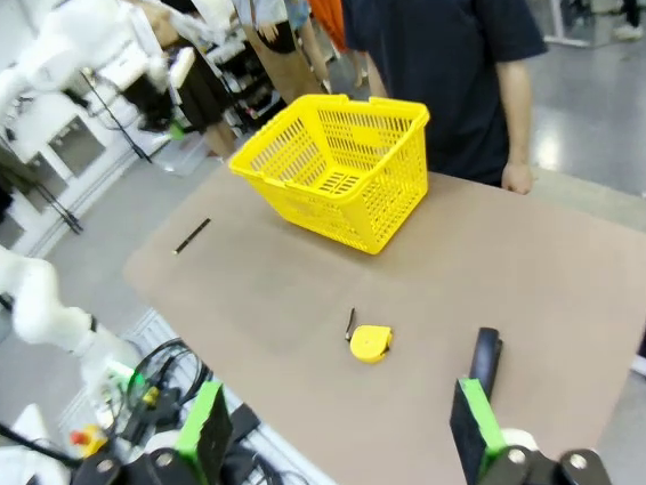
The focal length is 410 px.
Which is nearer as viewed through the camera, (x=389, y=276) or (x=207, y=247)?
(x=389, y=276)

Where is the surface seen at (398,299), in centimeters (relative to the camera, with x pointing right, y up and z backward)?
(12.8, -9.6, -68.5)

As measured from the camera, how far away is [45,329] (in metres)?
0.787

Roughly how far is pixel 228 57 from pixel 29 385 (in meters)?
2.983

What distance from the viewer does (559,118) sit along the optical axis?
214.6 cm

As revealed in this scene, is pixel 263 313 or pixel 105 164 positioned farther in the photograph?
pixel 105 164

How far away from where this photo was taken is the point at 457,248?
70.5 centimetres

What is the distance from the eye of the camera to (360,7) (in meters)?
0.832

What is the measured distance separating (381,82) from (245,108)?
249.8 centimetres

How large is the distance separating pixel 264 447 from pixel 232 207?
61.2cm

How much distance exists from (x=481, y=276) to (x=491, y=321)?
0.286ft

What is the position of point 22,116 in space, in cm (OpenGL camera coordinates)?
(-303.4, 129.3, -326.7)

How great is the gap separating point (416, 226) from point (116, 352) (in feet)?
2.671

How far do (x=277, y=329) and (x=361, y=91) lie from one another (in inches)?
111.79

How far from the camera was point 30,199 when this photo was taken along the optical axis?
3.570m

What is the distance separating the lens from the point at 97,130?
3.906 m

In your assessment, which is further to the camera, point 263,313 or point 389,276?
point 263,313

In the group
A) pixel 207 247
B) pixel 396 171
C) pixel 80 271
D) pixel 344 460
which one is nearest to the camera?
pixel 344 460

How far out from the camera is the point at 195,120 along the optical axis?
2.315m

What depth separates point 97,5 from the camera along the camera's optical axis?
499mm

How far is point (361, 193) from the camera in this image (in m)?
0.626

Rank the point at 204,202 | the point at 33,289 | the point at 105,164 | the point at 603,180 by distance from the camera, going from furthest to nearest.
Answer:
the point at 105,164, the point at 603,180, the point at 204,202, the point at 33,289

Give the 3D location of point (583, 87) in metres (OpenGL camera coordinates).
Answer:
(1.732, 1.060, -2.254)
